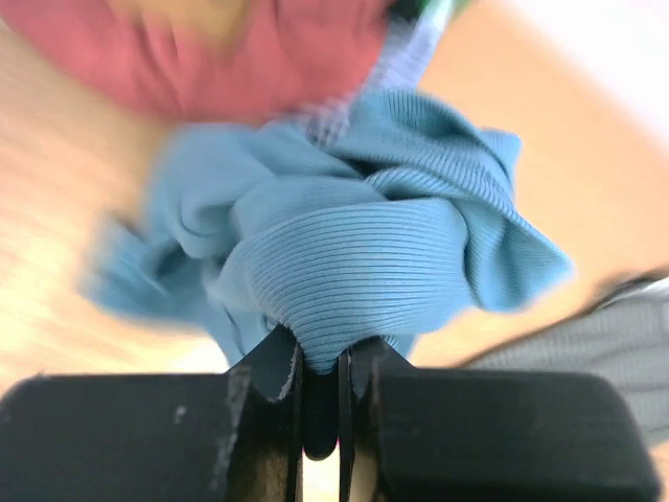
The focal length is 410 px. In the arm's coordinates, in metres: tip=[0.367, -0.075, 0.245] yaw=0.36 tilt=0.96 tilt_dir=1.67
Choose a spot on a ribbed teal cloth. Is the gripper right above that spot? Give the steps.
Ribbed teal cloth: pixel (387, 230)
Going straight down, the gripper lands at: (326, 303)
Offset right in the image ≈ 0.000 m
Offset up in the image ≈ 0.022 m
Image right, in the arm's axes = (cos(yaw), sin(yaw)) = (cos(0.36), sin(0.36)) = (0.936, 0.352)
Image up, in the arm's axes = (-sin(yaw), cos(yaw)) = (-0.352, 0.936)
Move = offset right · image right + offset up · image up = 0.000 · (0.936, 0.352) + 0.022 · (-0.352, 0.936) = (-0.008, 0.021) m
Goal = tip + move = (0.367, -0.075) + (-0.008, 0.021) = (0.359, -0.054) m
Length of the move = √((-0.008)² + 0.021²) = 0.022 m
Lined up (within 0.02 m)? 0.022 ≥ 0.02, so no
